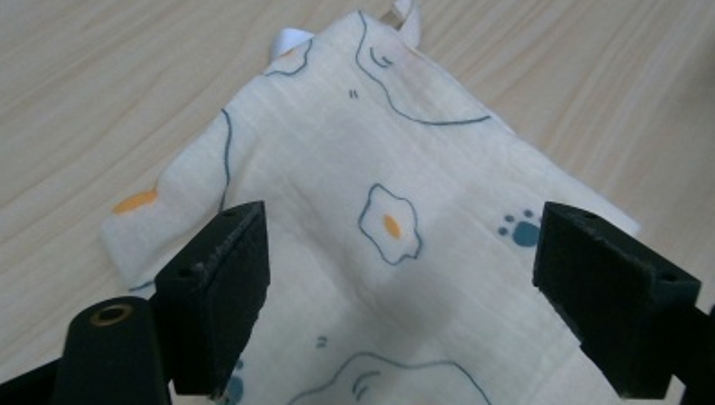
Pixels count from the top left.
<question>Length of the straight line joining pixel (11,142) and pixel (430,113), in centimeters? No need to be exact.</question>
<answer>~17 cm</answer>
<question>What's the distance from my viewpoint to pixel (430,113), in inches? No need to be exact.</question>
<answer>~6 in</answer>
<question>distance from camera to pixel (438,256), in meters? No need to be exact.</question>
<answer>~0.14 m</answer>
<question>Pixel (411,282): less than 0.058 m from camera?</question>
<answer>No</answer>
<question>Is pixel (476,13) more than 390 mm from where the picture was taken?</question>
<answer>No</answer>
